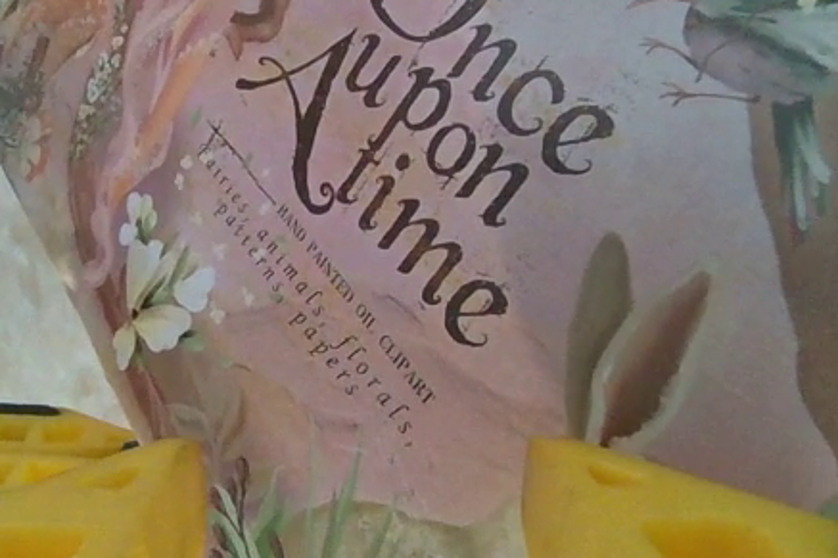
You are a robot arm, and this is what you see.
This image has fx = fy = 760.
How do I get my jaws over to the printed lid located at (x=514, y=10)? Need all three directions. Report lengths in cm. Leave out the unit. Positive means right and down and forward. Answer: [2.2, -4.8, 4.2]
